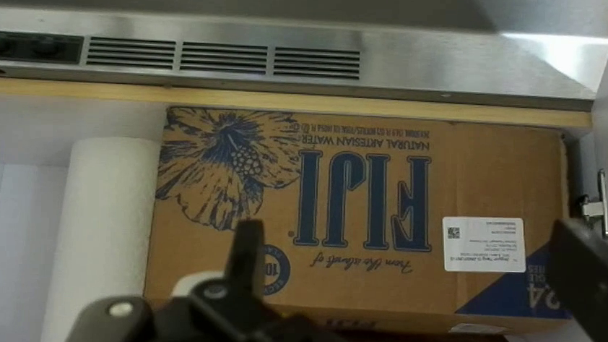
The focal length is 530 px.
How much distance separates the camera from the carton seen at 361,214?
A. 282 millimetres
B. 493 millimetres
B. 493 millimetres
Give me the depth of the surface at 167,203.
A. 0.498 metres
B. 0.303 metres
A. 0.498 metres
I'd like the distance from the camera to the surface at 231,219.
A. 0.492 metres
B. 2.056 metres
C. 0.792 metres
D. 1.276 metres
A. 0.492 metres
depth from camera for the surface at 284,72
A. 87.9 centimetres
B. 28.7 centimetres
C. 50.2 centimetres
C. 50.2 centimetres
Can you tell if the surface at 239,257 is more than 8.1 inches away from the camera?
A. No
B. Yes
A. No
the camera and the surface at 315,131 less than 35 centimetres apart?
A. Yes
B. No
B. No
